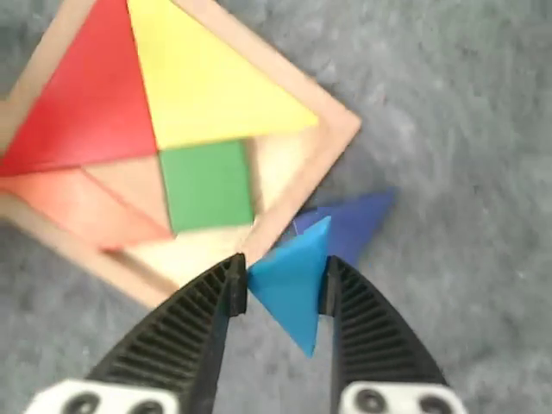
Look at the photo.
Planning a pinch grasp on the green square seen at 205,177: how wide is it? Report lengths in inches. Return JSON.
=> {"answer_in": 1.4}
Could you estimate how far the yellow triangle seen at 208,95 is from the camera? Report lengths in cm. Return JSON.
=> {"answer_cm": 16.0}
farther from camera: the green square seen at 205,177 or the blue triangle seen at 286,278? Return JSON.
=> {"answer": "green square"}
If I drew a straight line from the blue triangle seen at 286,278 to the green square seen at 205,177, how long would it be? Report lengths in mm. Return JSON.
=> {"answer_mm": 65}
